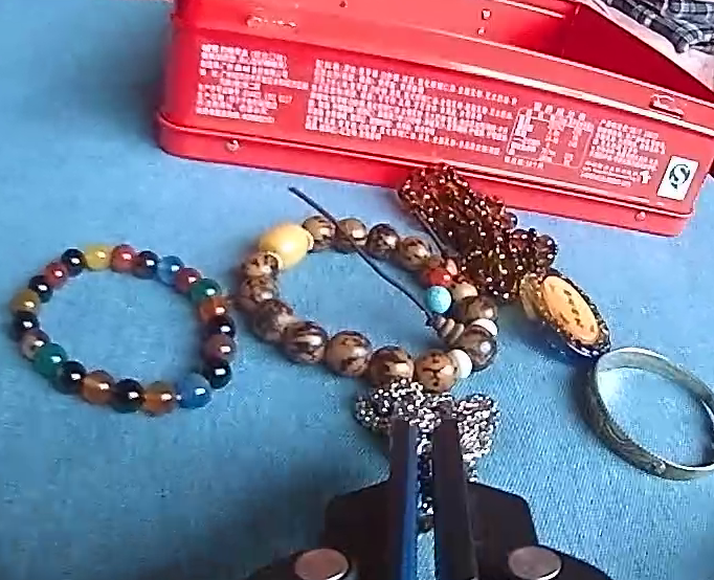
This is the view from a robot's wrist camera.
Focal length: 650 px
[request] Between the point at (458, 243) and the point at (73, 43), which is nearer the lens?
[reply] point at (458, 243)
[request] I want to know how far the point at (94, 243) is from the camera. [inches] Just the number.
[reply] 7
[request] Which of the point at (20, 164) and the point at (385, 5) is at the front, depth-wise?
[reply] point at (20, 164)
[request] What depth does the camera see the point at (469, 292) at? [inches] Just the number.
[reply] 8
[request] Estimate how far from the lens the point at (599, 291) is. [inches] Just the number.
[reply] 9
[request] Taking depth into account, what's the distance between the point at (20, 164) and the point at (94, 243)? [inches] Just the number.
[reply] 3
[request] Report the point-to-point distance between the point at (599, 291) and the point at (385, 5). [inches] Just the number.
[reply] 12
